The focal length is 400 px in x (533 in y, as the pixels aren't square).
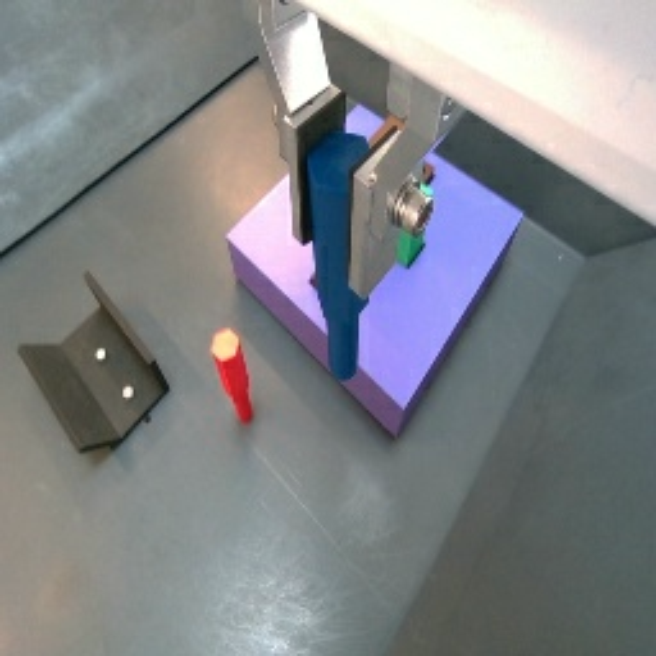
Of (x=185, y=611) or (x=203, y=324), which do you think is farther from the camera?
(x=203, y=324)

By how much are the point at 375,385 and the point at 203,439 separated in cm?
17.1

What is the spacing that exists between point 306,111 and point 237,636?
313mm

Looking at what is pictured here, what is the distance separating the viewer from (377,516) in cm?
35.8

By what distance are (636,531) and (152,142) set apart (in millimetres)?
624

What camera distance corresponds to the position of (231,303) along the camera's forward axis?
455 millimetres

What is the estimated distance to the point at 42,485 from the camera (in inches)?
14.63

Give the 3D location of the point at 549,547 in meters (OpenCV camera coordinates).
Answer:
(0.162, 0.116, 0.280)

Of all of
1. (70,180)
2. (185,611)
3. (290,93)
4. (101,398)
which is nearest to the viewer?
(290,93)

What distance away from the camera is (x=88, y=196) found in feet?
1.736

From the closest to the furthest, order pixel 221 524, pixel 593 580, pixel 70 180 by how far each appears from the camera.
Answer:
pixel 593 580 → pixel 221 524 → pixel 70 180

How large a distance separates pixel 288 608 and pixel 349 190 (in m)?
0.293

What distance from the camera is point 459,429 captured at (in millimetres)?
391

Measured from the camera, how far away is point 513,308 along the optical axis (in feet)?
1.472

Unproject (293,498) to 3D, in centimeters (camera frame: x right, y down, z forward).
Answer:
(-2.5, 11.7, 36.5)

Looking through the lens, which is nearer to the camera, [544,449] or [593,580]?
[593,580]

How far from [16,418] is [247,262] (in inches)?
10.24

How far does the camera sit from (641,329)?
1.151 ft

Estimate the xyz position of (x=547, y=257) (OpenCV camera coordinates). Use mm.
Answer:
(273, -64, 479)

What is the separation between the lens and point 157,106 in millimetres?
574

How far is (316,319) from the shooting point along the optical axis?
38.1 centimetres

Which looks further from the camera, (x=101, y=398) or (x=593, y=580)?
(x=101, y=398)

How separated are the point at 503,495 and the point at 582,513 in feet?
0.203
